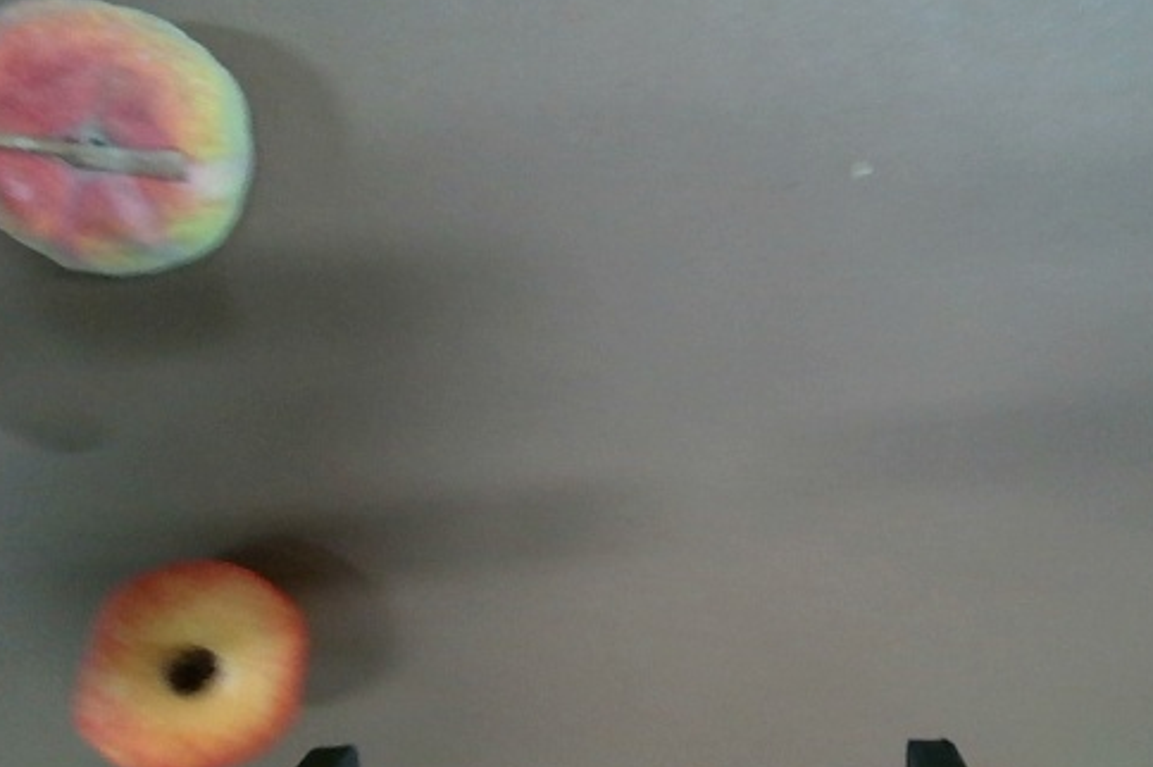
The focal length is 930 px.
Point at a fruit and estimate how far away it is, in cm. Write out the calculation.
Pixel: (101, 122)
Opposite edges: (98, 1), (98, 272)
Size in the image = 272 − 1 = 271 px
Actual size ≈ 7.5 cm
Depth = focal length × actual size / size in the image = 930 × 7.5 / 271 = 25.7 cm
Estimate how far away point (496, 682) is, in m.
0.390
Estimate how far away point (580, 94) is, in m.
0.317
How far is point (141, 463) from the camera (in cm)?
34.3
